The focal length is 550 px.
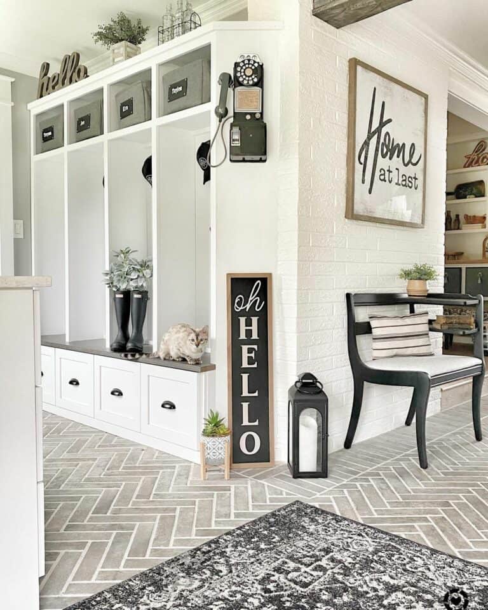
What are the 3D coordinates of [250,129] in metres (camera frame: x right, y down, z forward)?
(0.03, -0.97, 3.07)

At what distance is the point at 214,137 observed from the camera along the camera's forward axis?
3.14 metres

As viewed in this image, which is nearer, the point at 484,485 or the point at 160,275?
the point at 484,485

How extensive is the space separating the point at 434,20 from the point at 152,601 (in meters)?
3.95

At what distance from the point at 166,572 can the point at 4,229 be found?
3.70 metres

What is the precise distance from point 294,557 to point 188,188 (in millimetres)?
2553

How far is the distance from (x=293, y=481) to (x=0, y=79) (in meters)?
4.20

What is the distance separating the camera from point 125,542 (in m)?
2.19

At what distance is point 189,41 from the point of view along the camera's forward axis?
10.7 feet

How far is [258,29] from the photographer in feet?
10.2

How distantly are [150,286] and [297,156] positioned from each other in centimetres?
182

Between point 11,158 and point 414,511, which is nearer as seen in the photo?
point 414,511

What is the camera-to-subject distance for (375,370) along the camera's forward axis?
324cm

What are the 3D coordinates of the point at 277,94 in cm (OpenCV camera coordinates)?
(19, -119, 313)

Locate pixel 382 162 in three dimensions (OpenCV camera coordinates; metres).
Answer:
(0.91, -0.94, 3.66)

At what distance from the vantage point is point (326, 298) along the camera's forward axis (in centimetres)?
332

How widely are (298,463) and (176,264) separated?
62.1 inches

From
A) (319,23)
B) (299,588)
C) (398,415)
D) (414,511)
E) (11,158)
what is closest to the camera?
(299,588)

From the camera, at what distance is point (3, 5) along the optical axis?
4.05 metres

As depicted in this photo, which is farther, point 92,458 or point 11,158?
point 11,158

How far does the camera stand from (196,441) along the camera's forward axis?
3145 millimetres

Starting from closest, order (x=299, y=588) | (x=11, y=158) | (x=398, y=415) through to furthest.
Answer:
(x=299, y=588) < (x=398, y=415) < (x=11, y=158)

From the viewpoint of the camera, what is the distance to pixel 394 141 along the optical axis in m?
3.74
